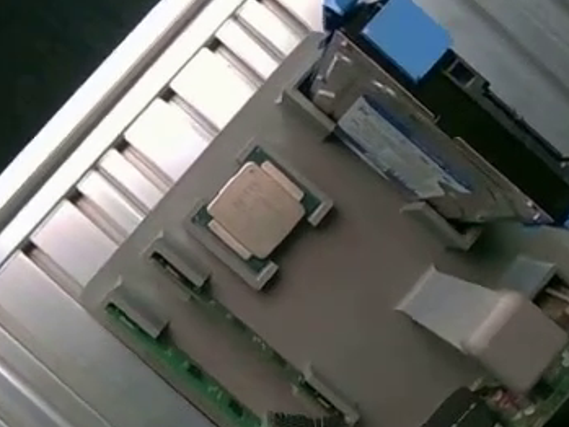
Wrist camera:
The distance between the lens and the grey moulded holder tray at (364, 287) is 14.5 inches.
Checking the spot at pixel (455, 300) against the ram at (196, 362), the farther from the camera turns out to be the ram at (196, 362).
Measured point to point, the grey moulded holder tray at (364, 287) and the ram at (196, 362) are 4.1 inches apart.
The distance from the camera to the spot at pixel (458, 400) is 13.1 inches.
